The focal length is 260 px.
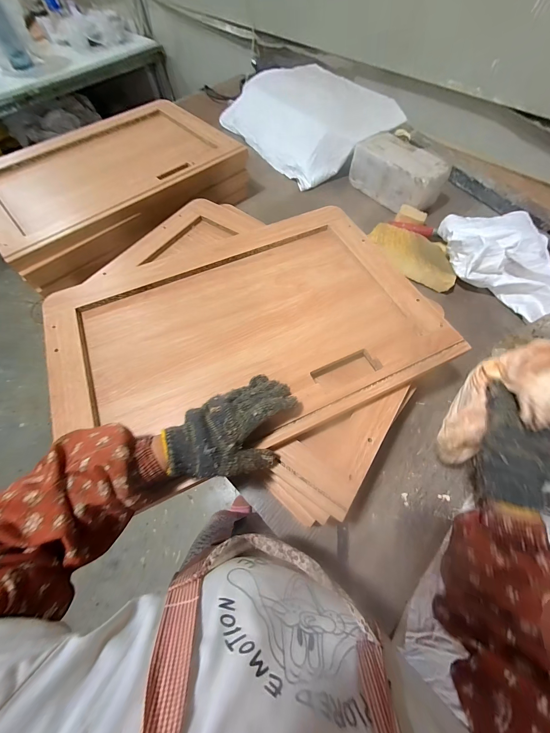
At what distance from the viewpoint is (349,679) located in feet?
0.638

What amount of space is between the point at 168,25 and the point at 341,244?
1579 mm

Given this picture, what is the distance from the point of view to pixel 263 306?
1.454 ft

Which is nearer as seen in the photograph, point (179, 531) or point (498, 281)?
point (498, 281)

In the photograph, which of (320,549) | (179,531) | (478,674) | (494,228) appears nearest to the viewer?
(478,674)

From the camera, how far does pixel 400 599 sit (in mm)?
360

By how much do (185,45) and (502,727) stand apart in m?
2.087

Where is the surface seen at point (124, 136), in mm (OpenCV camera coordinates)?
(-386, -591, 667)

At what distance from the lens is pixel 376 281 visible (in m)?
0.449

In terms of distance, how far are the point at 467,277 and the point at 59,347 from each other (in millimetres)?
759

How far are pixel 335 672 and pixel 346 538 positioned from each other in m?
0.203

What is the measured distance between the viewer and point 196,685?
0.538ft

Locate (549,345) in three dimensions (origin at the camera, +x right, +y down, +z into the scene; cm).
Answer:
(26.6, -2.1, 25.3)

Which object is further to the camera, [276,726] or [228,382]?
[228,382]

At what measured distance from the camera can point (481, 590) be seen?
265 mm

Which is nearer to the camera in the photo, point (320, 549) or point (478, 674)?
point (478, 674)

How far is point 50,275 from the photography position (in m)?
0.539

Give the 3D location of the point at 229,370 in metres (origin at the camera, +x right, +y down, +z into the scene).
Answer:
(-0.068, 0.006, 0.390)

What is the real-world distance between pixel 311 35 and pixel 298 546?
1635mm

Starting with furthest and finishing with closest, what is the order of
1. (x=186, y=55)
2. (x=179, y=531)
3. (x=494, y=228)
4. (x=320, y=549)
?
(x=186, y=55), (x=179, y=531), (x=494, y=228), (x=320, y=549)

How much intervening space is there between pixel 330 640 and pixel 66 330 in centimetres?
50.0

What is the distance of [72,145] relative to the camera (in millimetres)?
645

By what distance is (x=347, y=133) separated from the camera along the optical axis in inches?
27.89
